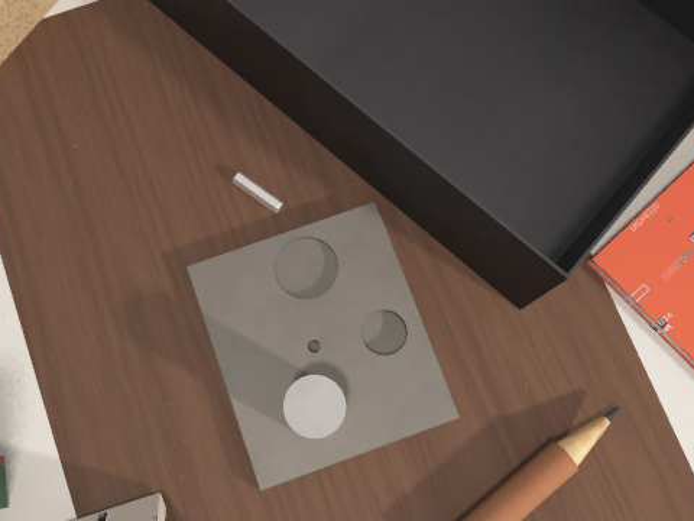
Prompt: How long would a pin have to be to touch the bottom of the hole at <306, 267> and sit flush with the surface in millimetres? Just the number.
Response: 4

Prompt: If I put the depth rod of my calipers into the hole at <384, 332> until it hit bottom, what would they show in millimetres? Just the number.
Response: 7

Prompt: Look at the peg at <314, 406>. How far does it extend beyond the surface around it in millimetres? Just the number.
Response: 39

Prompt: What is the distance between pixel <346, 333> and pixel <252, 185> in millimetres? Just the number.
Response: 100

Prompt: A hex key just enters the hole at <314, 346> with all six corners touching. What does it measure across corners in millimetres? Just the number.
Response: 7

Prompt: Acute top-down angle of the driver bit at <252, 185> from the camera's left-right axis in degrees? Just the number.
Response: 36

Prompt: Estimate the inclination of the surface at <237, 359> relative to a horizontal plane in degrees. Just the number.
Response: 0

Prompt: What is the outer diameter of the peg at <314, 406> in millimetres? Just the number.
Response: 30

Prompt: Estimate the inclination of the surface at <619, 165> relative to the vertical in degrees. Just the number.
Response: 90

